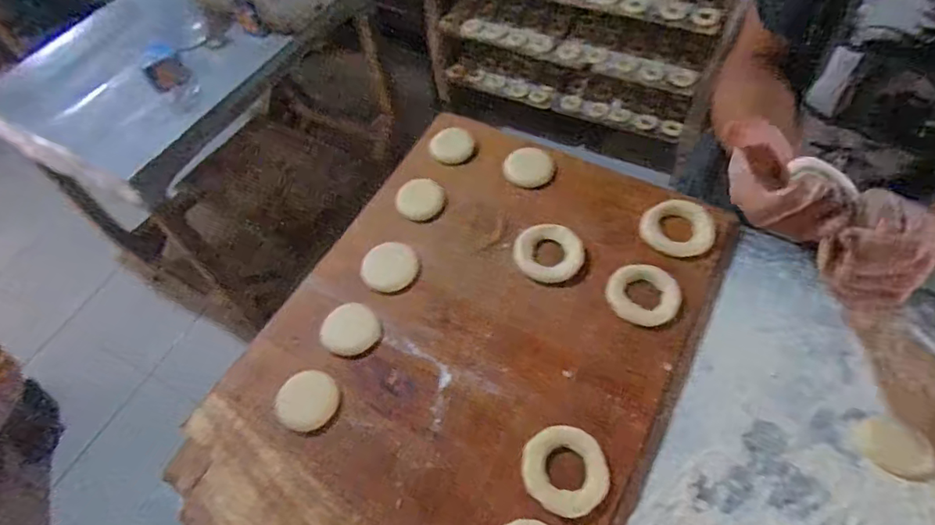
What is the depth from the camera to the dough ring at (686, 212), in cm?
63.7
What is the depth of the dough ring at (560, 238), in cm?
62.9
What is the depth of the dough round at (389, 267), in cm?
64.5
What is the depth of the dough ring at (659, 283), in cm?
59.7
